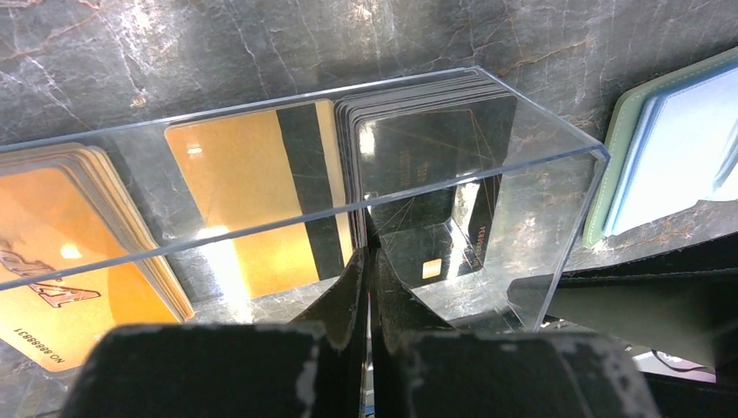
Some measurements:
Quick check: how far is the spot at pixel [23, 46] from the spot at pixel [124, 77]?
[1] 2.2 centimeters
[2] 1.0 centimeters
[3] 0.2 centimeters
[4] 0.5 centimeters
1
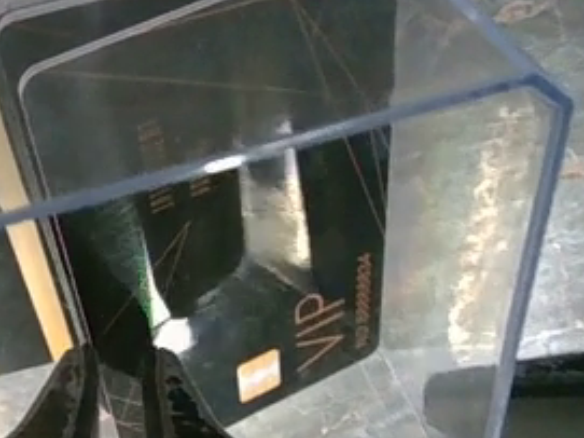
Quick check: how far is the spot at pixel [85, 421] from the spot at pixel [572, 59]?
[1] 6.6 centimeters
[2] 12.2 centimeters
2
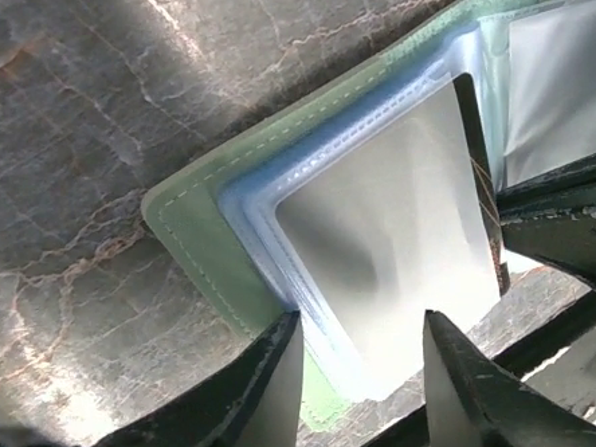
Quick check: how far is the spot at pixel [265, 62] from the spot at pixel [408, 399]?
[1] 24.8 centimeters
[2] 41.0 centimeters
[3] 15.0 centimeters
3
